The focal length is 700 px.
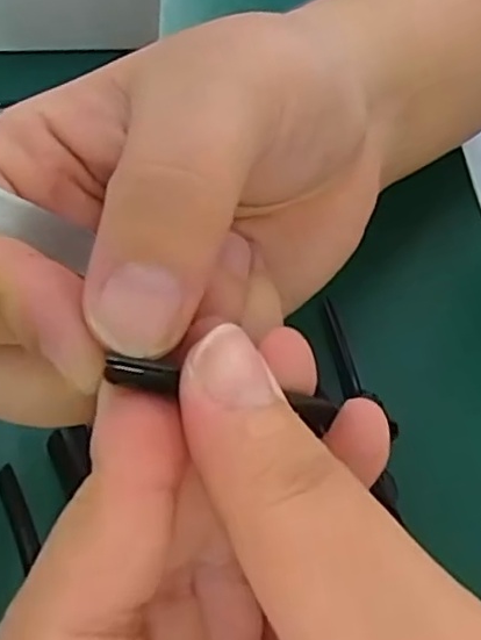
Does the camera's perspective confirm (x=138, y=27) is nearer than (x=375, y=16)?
No

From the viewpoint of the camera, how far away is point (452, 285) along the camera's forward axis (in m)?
0.31

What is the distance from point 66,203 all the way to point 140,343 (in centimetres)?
4.7

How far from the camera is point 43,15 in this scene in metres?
0.28

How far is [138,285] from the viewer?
0.343ft

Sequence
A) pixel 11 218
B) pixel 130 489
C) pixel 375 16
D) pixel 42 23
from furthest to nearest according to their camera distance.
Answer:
1. pixel 42 23
2. pixel 375 16
3. pixel 11 218
4. pixel 130 489

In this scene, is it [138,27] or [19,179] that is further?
[138,27]

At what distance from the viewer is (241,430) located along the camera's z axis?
99mm

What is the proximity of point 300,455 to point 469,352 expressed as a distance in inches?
8.93

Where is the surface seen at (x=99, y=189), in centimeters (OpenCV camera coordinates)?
(-2.9, -2.7, 14.3)

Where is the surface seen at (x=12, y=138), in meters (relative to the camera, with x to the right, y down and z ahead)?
(-0.044, -0.035, 0.134)

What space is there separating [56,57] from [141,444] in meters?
0.25

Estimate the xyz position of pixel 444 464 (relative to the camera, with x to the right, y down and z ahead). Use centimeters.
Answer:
(8.3, 5.8, 29.4)

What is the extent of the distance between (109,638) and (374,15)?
16.5 cm

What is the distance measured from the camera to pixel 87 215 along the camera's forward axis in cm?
14.3

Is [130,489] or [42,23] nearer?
[130,489]

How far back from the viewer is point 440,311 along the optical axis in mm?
312

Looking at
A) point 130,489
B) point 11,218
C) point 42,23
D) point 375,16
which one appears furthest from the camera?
point 42,23

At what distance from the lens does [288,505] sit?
0.09 m

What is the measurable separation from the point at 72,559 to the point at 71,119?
83 millimetres

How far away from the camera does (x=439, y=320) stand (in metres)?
0.31

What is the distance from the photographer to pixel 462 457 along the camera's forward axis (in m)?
0.29

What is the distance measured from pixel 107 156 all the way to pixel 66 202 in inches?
0.50
